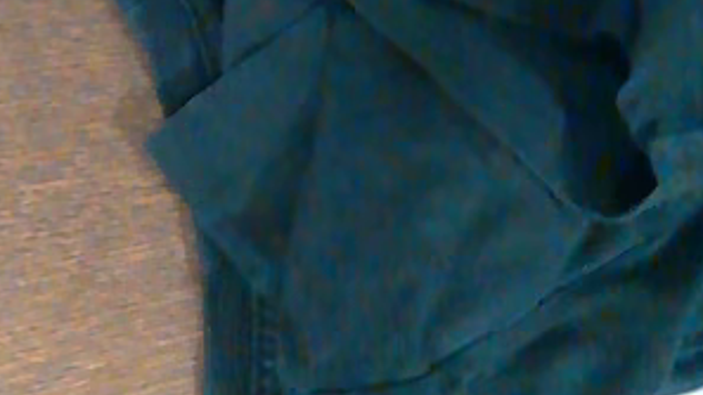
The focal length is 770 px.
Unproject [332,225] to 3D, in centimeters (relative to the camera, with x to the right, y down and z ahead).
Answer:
(-0.6, 0.8, 20.6)

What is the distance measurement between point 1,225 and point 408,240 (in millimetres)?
107

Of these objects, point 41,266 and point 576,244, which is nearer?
point 41,266

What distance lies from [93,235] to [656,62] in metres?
0.151

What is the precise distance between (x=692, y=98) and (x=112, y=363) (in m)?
0.164

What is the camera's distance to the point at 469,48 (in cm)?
21.8

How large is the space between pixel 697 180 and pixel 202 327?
0.431 ft

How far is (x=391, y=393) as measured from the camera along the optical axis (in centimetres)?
20.3

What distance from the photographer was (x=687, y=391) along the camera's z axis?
23.7cm

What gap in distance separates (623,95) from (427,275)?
0.218 feet

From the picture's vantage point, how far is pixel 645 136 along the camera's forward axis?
21.0 centimetres

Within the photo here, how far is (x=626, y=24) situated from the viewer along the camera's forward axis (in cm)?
21.9

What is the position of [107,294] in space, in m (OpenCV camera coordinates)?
(-0.064, 0.026, 0.195)

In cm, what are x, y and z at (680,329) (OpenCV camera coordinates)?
(8.4, 3.5, 21.9)

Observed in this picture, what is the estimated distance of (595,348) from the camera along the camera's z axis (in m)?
0.220

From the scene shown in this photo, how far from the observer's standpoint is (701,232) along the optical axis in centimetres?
22.5

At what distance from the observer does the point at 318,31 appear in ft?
0.697

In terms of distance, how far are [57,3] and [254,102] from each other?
5.9 centimetres

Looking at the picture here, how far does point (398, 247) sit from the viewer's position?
207 mm
